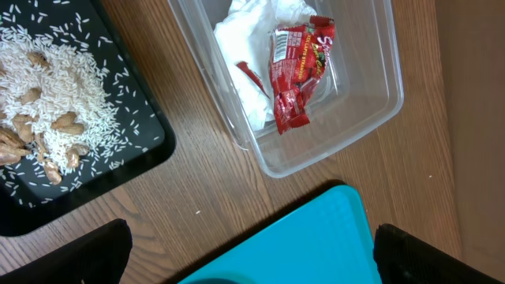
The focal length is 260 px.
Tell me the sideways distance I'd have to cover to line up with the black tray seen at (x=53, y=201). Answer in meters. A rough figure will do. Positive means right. -0.22
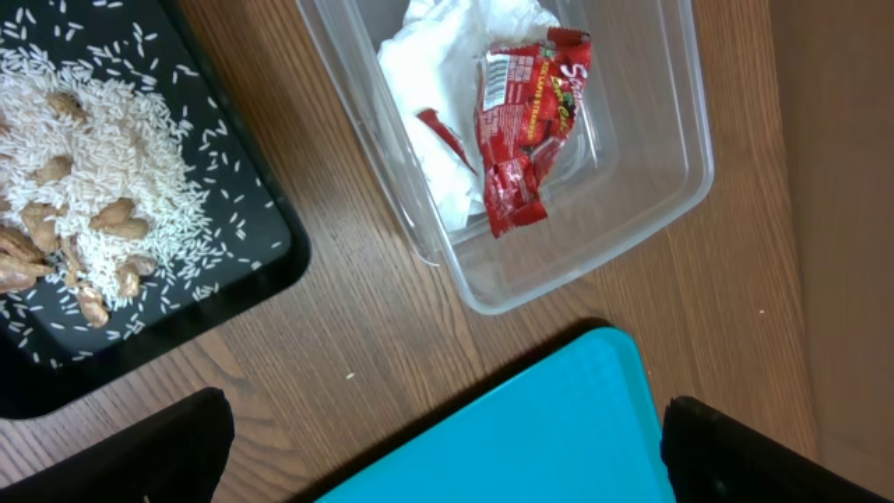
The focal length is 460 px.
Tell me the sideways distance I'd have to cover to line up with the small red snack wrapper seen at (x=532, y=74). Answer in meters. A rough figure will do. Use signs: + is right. +0.05
